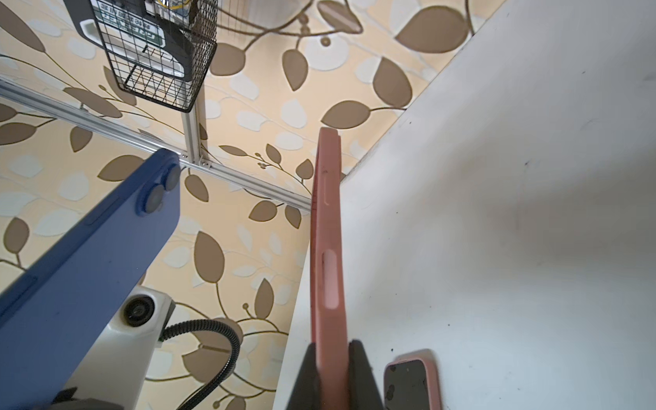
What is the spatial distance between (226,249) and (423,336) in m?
0.694

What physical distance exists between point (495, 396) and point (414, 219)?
0.648 feet

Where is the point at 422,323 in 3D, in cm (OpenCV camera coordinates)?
(10.0, 11.7, 27.2)

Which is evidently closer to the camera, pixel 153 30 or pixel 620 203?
pixel 620 203

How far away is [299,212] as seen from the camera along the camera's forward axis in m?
0.955

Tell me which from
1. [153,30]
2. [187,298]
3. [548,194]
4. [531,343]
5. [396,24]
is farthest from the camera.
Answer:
[187,298]

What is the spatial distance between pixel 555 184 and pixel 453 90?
0.214 metres

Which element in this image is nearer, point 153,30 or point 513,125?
point 513,125

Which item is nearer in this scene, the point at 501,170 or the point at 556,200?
the point at 556,200

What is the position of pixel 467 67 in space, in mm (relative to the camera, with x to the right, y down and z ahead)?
(185, -171, 344)

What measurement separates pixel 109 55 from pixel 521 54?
47.0 centimetres

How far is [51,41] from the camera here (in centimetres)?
57.7

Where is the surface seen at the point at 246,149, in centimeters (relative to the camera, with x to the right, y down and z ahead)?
(-23.5, -14.8, 76.3)

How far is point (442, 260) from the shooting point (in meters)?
0.274

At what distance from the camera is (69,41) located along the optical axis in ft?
1.858

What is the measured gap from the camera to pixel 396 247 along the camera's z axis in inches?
14.38

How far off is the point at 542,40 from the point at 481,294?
23.2cm

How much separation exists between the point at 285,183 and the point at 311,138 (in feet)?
0.843

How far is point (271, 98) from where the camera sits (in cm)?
57.6

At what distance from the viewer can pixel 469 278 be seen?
23.5cm

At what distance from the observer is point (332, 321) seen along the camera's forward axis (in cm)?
8.4

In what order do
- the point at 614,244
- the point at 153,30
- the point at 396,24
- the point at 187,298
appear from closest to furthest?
the point at 614,244 < the point at 153,30 < the point at 396,24 < the point at 187,298

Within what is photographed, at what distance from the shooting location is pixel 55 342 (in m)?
0.111
